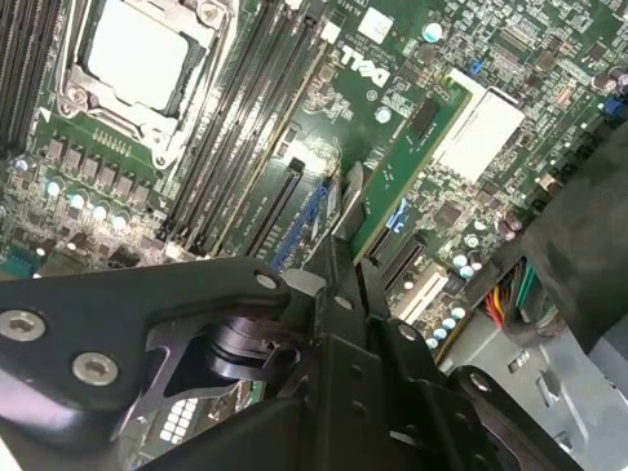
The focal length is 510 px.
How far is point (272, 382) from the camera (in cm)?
11.7
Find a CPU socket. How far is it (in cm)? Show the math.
Position in the image: (150, 53)
Endpoints: (75, 43), (211, 88)
Size in the image = sqrt((211 - 75)**2 + (88 - 43)**2) = 143 px
Actual size ~ 7.0 cm
Distance = focal length * actual size / size in the image = 510 * 7.0 / 143 = 25.0 cm
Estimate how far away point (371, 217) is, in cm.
16.5
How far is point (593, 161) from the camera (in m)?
0.24
